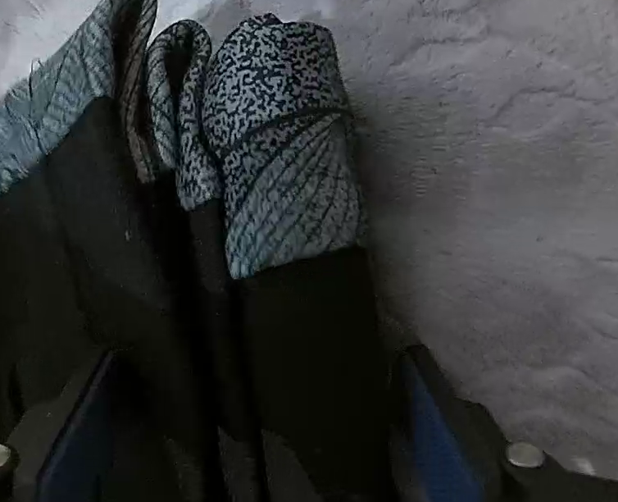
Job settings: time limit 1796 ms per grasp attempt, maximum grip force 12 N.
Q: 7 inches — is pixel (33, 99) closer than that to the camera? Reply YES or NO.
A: YES
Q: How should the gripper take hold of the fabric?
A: Pinch a fold gently, without snagging threads.
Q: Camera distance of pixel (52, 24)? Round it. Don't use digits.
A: nine inches
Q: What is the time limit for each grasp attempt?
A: 1796 ms
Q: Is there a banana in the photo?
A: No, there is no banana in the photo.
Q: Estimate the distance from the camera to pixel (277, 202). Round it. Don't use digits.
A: four inches
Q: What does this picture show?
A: A folded piece of dark fabric with a patterned grey-blue edge lies on a pale, wrinkled surface, with gripper fingers at the bottom of the view.
